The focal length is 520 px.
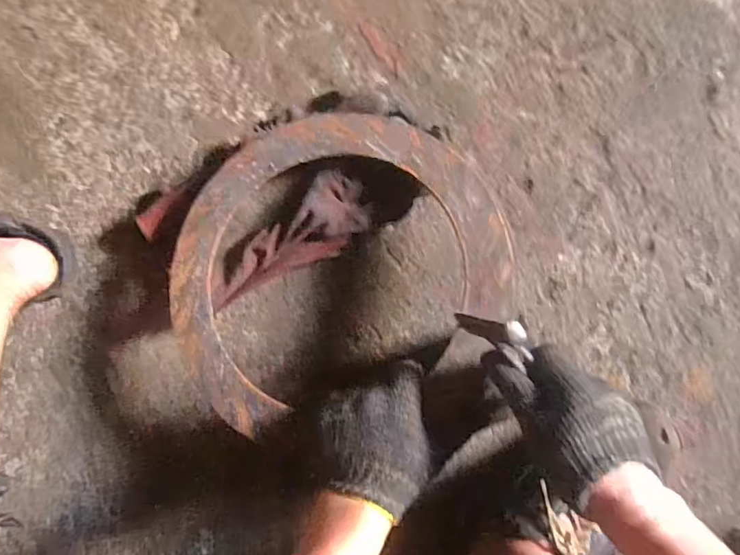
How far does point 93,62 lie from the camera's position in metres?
0.644

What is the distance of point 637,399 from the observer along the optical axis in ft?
1.803

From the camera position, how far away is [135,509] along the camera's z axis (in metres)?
0.634

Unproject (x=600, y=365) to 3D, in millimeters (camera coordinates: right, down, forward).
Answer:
(244, 93, 558)

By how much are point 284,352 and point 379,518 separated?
0.239 meters

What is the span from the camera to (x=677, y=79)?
560 millimetres

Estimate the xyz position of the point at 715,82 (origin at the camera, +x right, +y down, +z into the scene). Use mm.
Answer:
(362, -205, 557)

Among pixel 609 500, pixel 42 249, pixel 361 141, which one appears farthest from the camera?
pixel 42 249

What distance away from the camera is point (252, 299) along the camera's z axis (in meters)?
0.609

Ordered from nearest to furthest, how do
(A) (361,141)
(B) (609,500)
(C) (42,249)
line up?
(B) (609,500) < (A) (361,141) < (C) (42,249)

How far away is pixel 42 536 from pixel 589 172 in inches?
30.89

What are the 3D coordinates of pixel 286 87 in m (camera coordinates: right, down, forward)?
(-0.100, -0.224, 0.611)

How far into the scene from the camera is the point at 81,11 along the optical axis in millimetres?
646

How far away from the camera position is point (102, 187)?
0.636m

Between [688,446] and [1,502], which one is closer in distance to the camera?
[688,446]

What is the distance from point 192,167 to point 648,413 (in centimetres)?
57.8

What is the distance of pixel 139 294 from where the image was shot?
24.77 inches

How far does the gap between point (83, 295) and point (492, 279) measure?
1.633ft

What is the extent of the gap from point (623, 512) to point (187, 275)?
444 millimetres

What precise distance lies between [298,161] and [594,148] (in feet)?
1.047

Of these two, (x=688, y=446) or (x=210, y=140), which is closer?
(x=688, y=446)

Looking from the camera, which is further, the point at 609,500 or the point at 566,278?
the point at 566,278

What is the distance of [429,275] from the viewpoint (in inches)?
23.01
